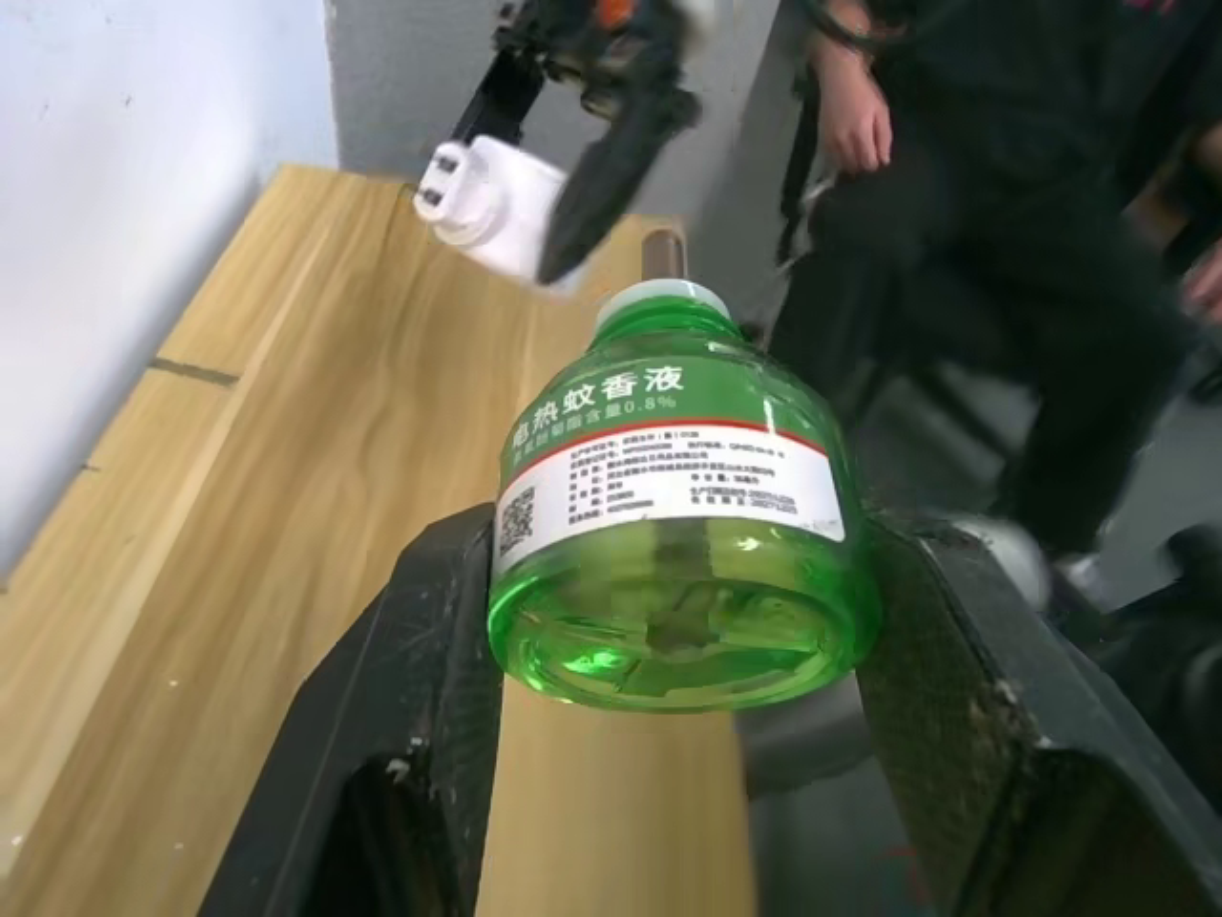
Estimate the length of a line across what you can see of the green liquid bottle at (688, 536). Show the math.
Actual size: about 5.8 cm
Endpoints: (678, 712), (703, 287)
Size in the image = sqrt((703 - 678)^2 + (712 - 287)^2) = 426 px
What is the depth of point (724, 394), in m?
0.079
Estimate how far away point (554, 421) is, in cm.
8.3
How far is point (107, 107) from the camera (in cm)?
37.6
